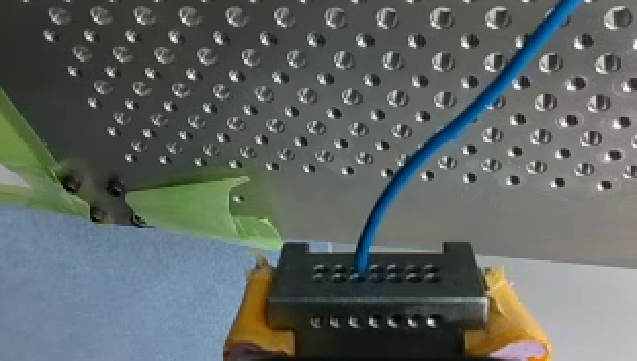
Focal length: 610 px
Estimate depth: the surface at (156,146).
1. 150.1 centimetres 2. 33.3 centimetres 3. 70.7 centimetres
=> 2
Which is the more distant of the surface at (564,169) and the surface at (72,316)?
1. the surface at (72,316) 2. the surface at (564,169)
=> 1
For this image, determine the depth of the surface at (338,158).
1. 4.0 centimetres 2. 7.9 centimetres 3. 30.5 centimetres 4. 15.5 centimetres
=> 3
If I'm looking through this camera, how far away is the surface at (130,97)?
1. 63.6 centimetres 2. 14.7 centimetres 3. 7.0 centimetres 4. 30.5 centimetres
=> 4
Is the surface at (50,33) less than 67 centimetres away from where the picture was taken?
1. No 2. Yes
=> 2
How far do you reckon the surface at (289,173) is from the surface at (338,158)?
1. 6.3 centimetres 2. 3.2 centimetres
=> 2
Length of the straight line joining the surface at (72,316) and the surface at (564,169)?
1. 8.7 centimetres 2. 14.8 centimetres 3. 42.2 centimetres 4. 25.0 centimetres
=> 3
